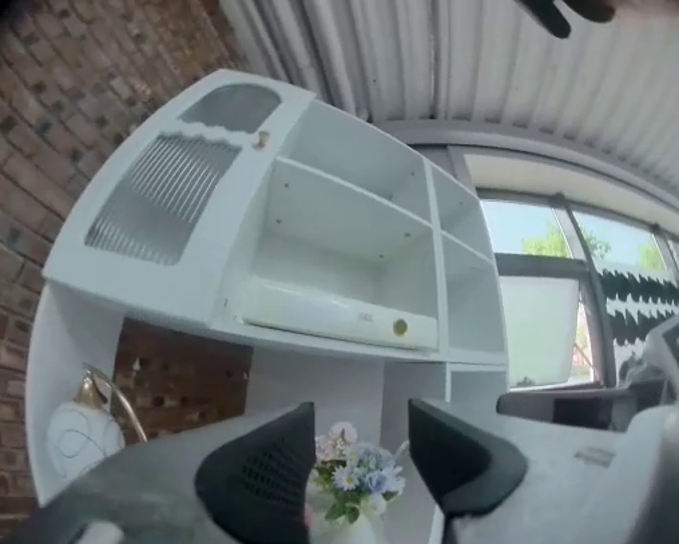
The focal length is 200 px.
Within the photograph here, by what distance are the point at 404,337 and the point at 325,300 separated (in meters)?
0.137

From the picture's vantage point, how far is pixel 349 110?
0.958 meters

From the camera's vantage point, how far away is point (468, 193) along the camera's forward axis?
0.648 m

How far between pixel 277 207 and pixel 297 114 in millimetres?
220

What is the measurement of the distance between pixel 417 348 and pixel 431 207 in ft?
1.195

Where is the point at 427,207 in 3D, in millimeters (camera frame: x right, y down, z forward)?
(228, -174, 498)

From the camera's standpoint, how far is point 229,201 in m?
0.265

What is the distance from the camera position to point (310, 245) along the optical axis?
1.899 feet

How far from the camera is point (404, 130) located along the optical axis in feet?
3.900

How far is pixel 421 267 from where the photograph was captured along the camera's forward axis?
45.4 centimetres

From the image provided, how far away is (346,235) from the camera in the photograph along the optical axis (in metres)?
0.525

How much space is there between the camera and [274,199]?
1.416 feet

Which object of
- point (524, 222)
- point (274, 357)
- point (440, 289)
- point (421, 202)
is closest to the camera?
point (440, 289)

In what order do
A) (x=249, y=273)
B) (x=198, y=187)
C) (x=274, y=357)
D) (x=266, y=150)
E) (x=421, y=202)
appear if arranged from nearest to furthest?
(x=198, y=187), (x=266, y=150), (x=249, y=273), (x=421, y=202), (x=274, y=357)

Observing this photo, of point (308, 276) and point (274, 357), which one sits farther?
point (274, 357)

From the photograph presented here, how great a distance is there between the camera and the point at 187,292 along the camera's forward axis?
0.204 metres

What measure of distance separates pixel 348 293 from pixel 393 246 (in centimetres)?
18.3

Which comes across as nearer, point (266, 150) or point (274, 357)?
point (266, 150)

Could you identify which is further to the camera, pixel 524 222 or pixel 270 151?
pixel 524 222

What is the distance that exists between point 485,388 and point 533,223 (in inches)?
53.71

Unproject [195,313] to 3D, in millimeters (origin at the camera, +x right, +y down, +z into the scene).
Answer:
(-163, 43, 200)

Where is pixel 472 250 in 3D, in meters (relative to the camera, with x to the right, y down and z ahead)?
(0.369, -0.067, 0.499)

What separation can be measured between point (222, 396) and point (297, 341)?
68.9 centimetres
